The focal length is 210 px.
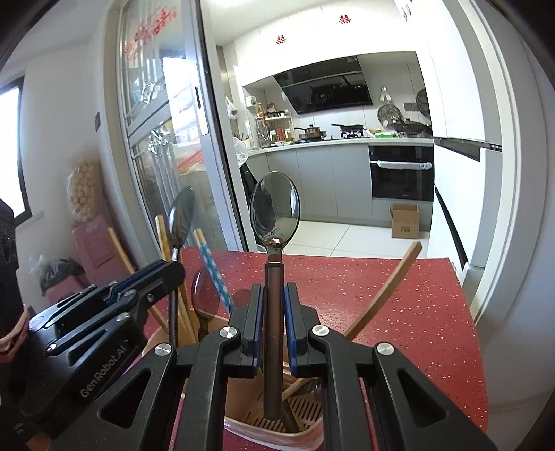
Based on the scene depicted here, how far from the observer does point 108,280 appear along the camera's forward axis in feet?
3.652

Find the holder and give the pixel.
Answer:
[274, 437]

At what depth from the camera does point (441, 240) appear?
729mm

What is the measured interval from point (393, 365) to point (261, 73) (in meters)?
2.414

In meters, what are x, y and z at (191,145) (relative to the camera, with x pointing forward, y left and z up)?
(0.599, 0.255, 0.289)

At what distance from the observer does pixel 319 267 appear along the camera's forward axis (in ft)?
1.480

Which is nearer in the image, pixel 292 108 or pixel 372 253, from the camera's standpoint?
pixel 372 253

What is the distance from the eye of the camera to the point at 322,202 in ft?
6.441

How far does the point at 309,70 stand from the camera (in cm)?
154.8

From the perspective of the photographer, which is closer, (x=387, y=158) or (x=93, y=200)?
(x=93, y=200)

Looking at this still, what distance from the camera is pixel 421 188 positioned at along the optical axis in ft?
4.448

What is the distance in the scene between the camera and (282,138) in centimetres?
227.2

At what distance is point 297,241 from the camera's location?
1.814 metres

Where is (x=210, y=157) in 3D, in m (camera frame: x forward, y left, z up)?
(0.534, 0.167, 0.215)

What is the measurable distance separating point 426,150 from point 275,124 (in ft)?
5.473

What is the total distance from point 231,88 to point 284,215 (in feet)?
8.537

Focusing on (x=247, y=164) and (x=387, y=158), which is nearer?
(x=387, y=158)

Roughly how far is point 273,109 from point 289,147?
0.784 metres
